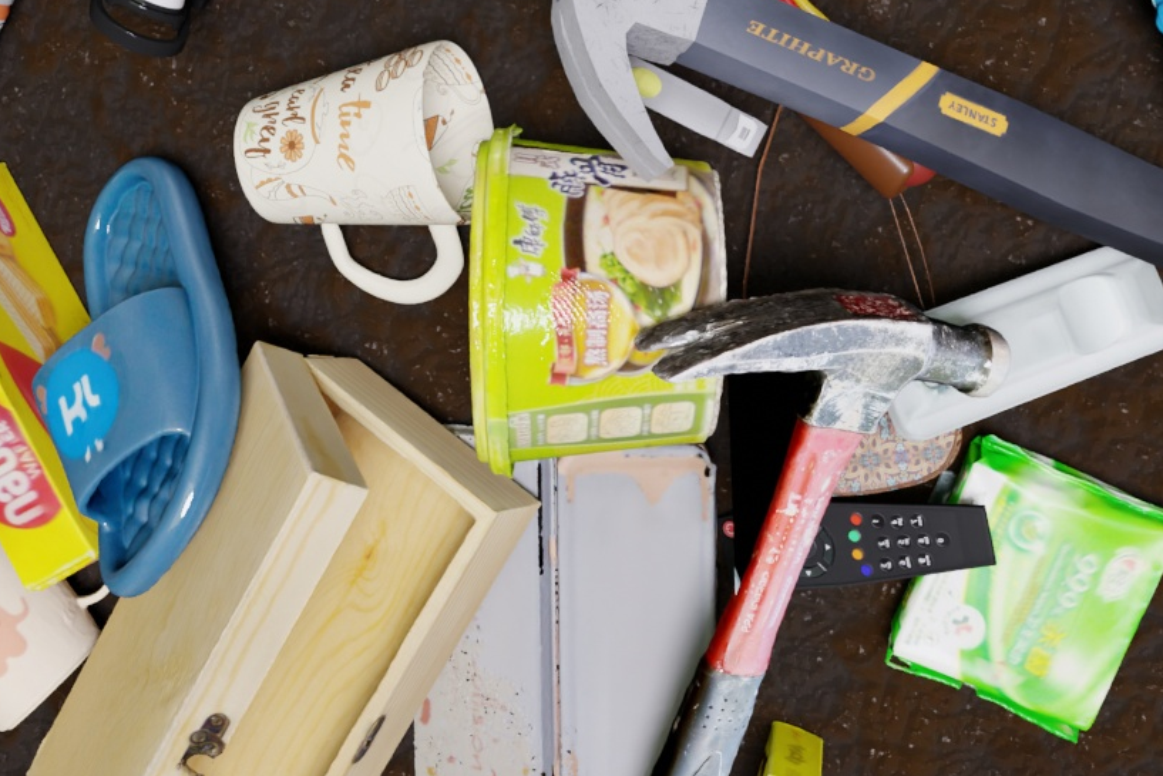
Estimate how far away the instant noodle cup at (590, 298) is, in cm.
54.6
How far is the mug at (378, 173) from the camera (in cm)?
59.9
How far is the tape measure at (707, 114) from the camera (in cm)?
56.6
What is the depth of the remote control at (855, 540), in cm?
57.8
